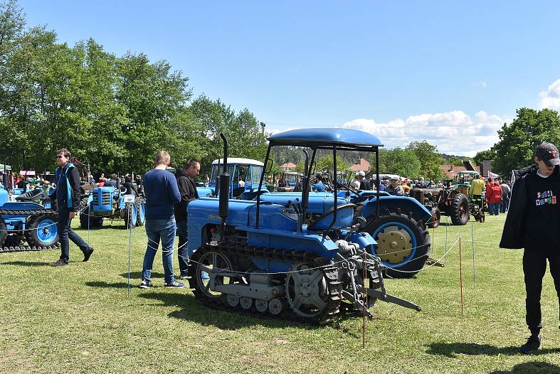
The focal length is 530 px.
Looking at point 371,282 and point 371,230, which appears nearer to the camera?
point 371,282

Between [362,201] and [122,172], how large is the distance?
39010 millimetres

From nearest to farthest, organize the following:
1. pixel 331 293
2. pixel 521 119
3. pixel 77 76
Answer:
pixel 331 293, pixel 77 76, pixel 521 119

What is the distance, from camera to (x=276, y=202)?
22.0 ft

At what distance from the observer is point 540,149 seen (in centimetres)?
490

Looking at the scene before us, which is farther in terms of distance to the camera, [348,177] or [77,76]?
[77,76]

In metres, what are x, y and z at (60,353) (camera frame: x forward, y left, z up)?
(4.77, 1.97, -1.50)

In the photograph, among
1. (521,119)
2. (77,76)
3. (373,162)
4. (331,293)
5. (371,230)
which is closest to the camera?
(331,293)

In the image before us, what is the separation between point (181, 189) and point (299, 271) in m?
3.13

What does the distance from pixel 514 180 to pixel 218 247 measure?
3.50 m

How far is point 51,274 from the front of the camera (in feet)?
27.6

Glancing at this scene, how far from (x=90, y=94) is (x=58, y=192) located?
1311 inches

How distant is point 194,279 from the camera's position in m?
6.80

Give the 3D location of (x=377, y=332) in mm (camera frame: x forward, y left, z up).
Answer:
(5485, -1008, -1505)

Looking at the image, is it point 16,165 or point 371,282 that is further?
point 16,165

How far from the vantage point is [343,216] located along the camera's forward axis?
6.18m

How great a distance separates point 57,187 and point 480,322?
22.9 feet

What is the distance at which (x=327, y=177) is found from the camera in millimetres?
6794

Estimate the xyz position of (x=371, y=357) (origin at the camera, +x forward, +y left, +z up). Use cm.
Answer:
(473, -81, -152)

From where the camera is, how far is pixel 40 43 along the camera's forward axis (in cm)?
4039

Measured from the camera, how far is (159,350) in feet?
16.0

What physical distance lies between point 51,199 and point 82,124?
1190 inches

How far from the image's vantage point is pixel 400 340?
5.23m
